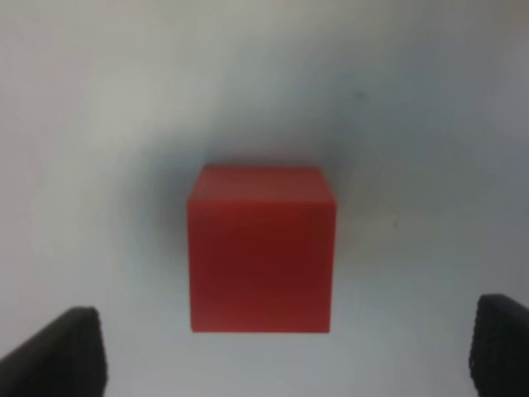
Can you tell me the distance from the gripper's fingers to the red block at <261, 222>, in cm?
2.7 cm

